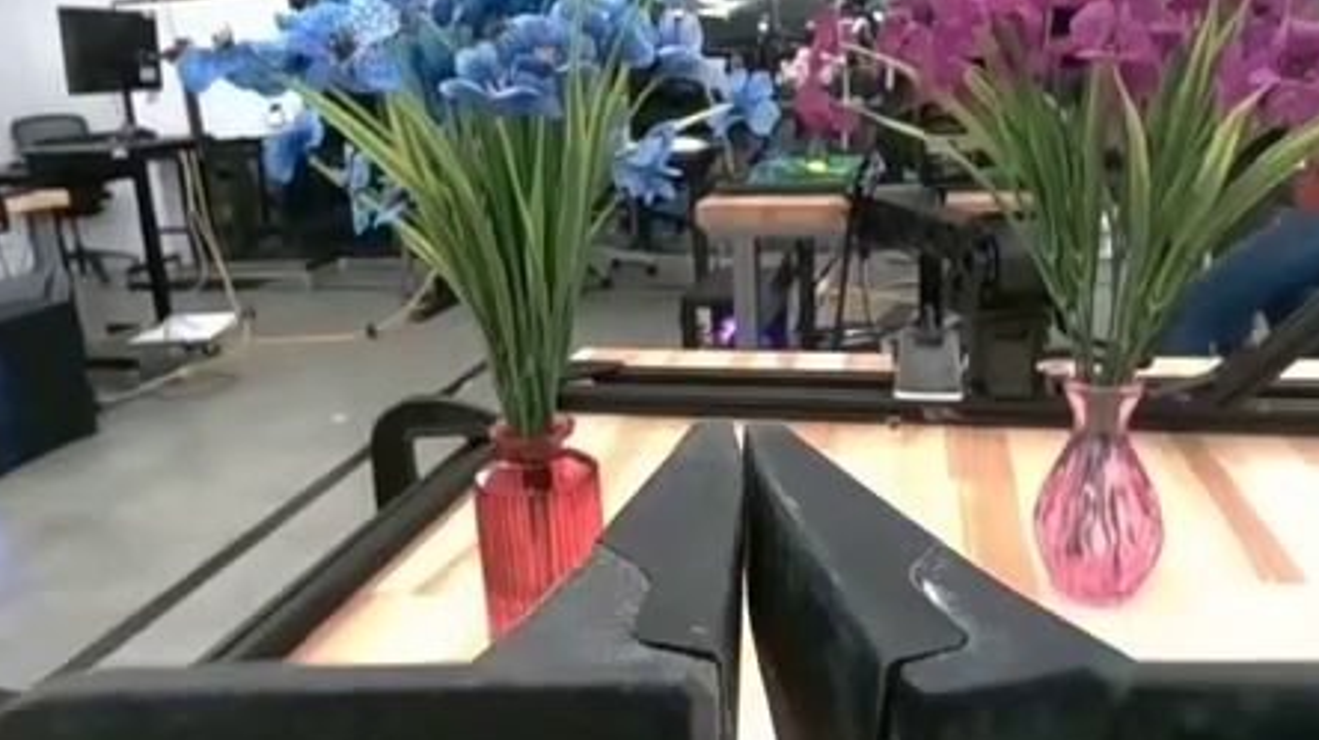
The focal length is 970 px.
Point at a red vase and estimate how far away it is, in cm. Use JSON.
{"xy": [1097, 506], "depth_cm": 45.8}
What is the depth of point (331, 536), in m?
2.48
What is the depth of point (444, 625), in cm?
49.0
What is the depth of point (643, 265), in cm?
476.6
